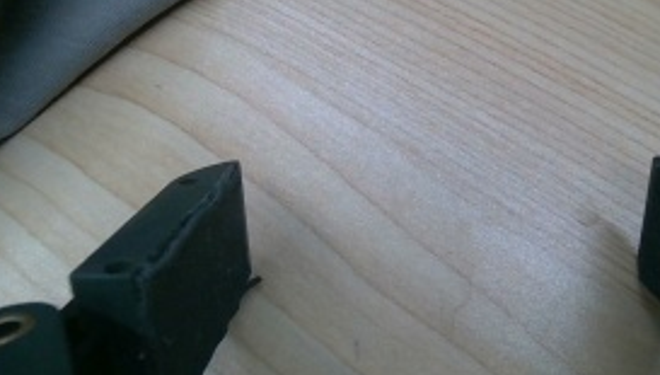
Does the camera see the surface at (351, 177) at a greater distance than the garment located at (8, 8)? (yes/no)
no
